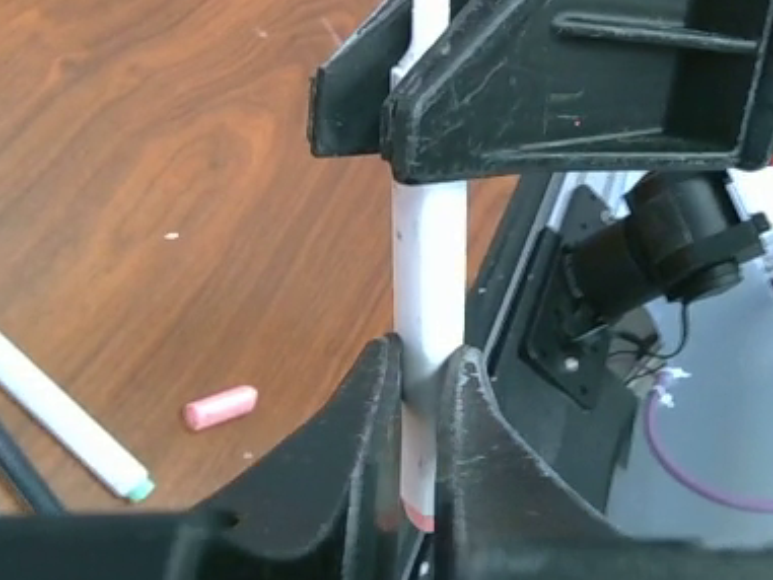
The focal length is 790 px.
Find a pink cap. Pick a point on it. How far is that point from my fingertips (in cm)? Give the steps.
Where the fingertips would meet: pixel (423, 360), depth ≈ 14.8 cm
Pink cap: pixel (232, 404), depth ≈ 35.8 cm
Ahead = object depth - fingertip depth = 35.8 - 14.8 = 21.0 cm
Right of the fingertips ≈ -9.8 cm
Down from the fingertips ≈ 5.5 cm
Total distance = √(ahead² + right² + down²) = √(21.0² + (-9.8)² + 5.5²) = 23.8 cm
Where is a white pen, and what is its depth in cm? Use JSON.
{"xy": [5, 364], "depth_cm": 29.9}
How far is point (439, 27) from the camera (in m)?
0.122
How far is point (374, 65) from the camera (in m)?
0.124
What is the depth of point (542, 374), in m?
0.521
